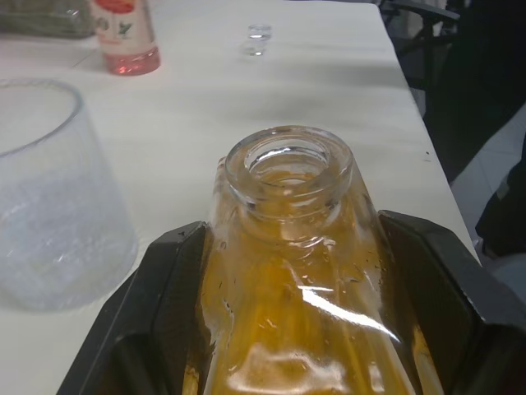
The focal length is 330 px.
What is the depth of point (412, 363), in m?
0.065
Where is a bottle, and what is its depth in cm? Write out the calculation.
Location: (123, 20)
Opposite edges: (99, 41), (152, 28)
Apparent span = √((152 − 99)² + (41 − 28)²) = 55 px
Physical span ≈ 6.0 cm
Depth = focal length × physical span ÷ apparent span = 330 × 6.0 ÷ 55 = 36.0 cm
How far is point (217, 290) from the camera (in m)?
0.077
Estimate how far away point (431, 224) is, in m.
0.078
